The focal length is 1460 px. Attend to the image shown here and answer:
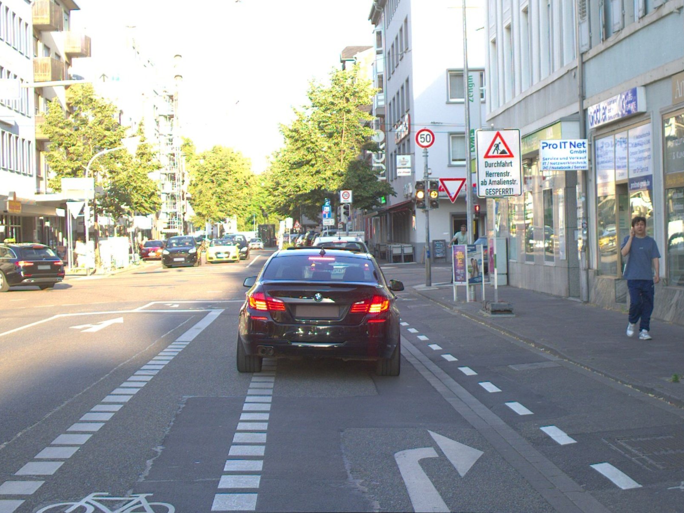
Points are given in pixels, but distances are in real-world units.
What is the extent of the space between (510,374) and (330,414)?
13.6ft

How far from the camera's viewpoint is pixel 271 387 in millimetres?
15905

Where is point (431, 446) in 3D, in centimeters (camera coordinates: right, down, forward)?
(70, 146, 1133)

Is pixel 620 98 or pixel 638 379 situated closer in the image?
pixel 638 379

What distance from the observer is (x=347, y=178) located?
248ft

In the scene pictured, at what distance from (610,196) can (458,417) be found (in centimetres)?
1614

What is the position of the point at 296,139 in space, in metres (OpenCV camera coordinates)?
(-2.34, -5.97, 75.43)

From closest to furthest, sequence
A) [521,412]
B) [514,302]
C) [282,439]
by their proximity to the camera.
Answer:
1. [282,439]
2. [521,412]
3. [514,302]

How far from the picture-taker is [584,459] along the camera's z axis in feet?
34.7

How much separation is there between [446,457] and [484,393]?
15.3ft

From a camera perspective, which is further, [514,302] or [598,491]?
[514,302]

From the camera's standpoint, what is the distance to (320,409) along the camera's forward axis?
541 inches

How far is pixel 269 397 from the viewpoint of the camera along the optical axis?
1491 cm

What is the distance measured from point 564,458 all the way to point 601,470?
82 cm

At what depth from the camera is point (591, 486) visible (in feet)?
30.9

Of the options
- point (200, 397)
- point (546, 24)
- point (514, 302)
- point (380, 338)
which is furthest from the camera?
point (546, 24)

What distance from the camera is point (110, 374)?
56.6ft

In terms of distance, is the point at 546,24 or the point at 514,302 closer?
the point at 514,302

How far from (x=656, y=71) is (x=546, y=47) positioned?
11.1 meters

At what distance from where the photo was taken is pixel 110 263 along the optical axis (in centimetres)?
7024

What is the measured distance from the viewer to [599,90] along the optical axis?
28.9 meters

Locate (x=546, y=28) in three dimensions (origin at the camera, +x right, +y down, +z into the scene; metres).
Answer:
(4.92, -5.44, 35.13)

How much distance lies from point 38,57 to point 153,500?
229 ft
